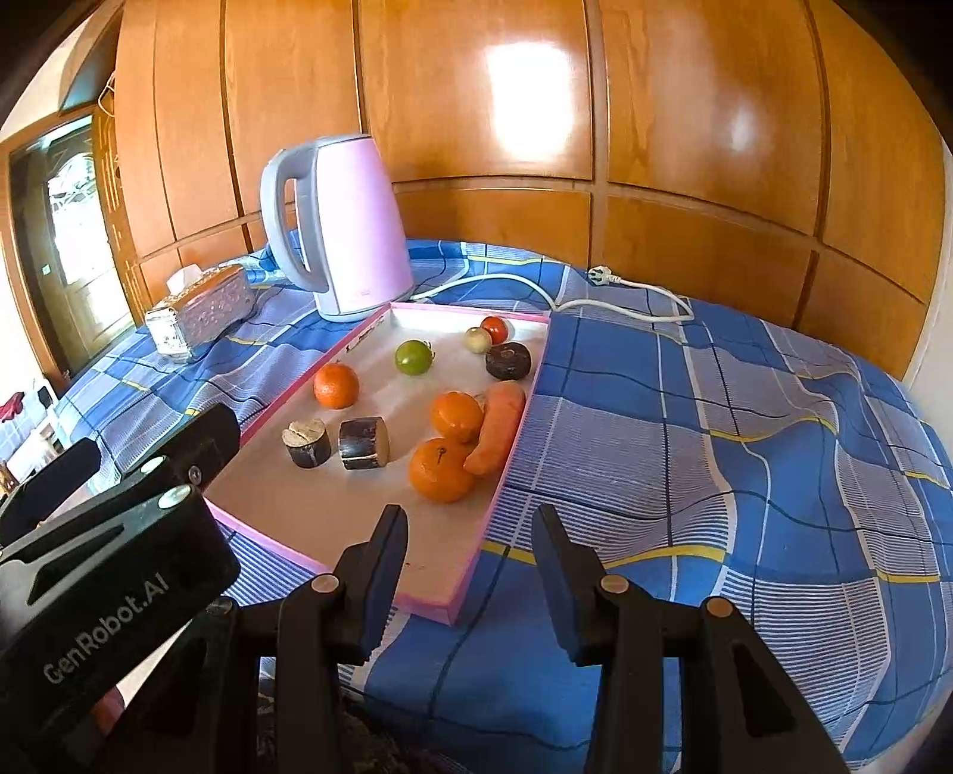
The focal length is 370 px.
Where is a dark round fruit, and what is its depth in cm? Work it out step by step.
Pixel: (507, 361)
Endpoints: (485, 361), (531, 361)
Span in the image = 531 − 485 = 46 px
True span ≈ 4.0 cm
Depth = focal length × true span / span in the image = 370 × 4.0 / 46 = 32.2 cm
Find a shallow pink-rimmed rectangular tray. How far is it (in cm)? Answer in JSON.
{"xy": [302, 514], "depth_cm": 21.6}
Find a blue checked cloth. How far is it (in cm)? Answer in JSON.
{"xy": [726, 452], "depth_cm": 24.5}
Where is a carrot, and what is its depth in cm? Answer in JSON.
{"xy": [504, 399], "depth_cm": 25.0}
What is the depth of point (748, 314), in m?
0.455
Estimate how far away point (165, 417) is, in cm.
32.3
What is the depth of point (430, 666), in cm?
14.7
